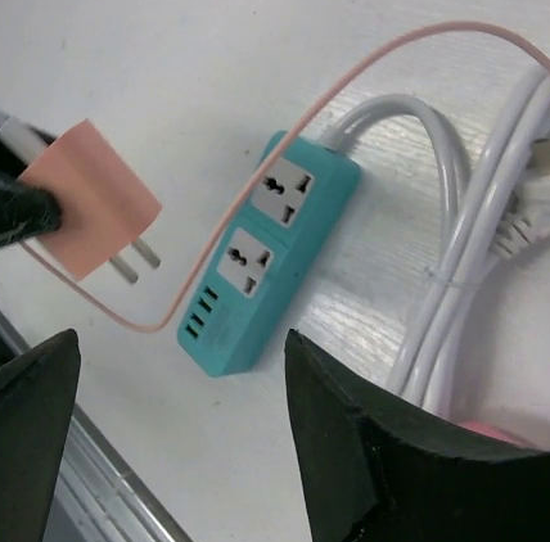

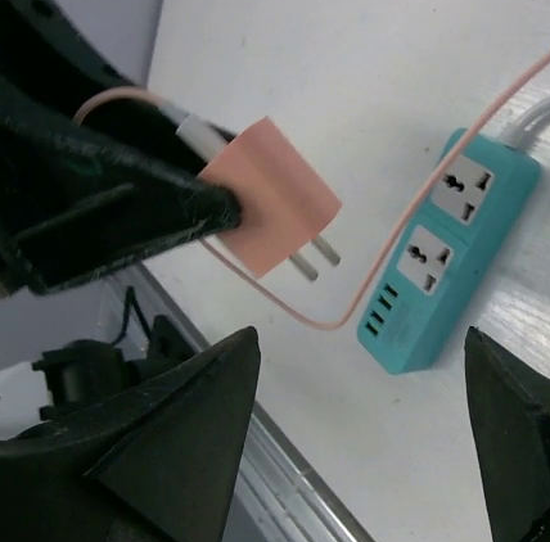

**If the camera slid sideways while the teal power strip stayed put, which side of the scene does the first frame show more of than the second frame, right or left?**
right

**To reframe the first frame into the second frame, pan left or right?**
left

